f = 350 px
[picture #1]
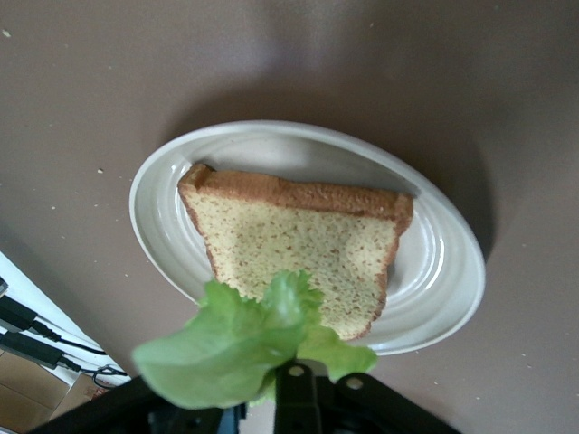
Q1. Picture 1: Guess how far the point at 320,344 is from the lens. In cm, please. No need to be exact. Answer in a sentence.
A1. Relative to the camera, the point at 320,344 sits at a depth of 16 cm.

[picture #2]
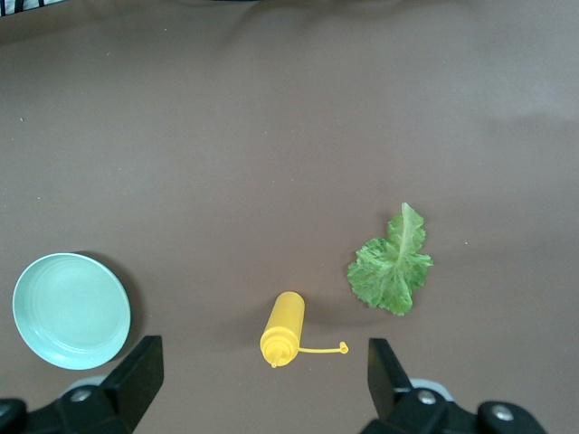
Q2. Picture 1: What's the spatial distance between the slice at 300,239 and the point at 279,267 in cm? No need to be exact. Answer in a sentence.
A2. The actual distance between the slice at 300,239 and the point at 279,267 is close to 3 cm.

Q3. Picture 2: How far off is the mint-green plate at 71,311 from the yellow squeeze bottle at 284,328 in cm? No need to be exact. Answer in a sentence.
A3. As the crow flies, the yellow squeeze bottle at 284,328 to the mint-green plate at 71,311 is 39 cm.

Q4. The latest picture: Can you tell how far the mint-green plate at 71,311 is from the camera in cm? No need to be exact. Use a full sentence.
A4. The distance between the camera and the mint-green plate at 71,311 comes out to 58 cm.

